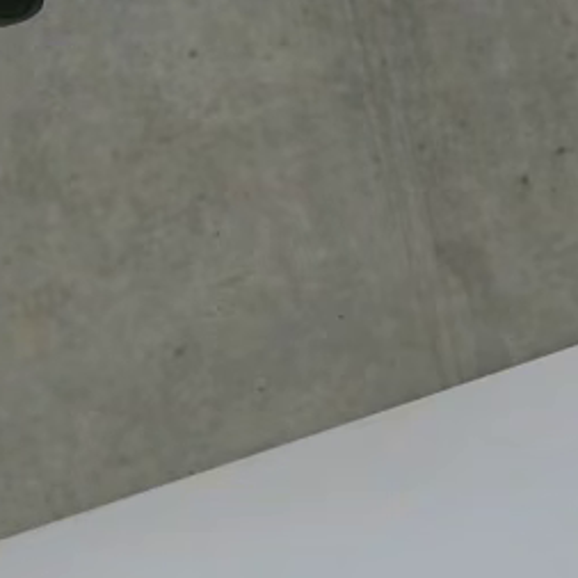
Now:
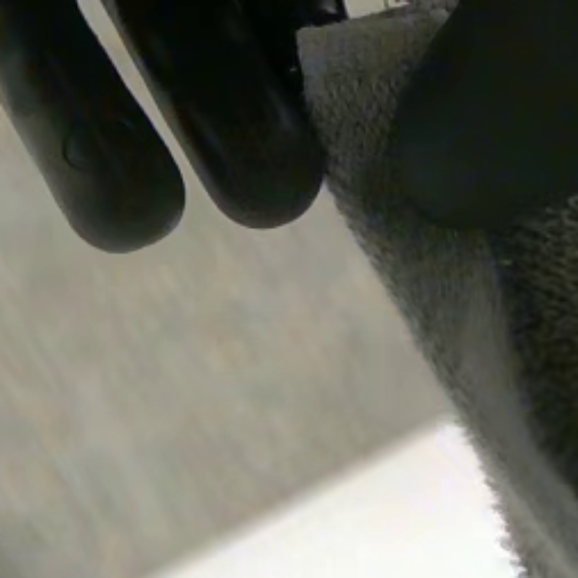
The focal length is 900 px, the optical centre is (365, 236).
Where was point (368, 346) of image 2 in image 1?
[197, 358]
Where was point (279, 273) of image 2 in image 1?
[116, 262]
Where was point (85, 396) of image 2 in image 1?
out of view
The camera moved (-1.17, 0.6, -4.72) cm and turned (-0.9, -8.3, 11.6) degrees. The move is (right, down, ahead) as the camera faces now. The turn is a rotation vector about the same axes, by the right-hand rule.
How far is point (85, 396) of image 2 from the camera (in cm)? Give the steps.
Match in image 1: out of view, so can't triangulate
Depth by eye: about 74.1 cm
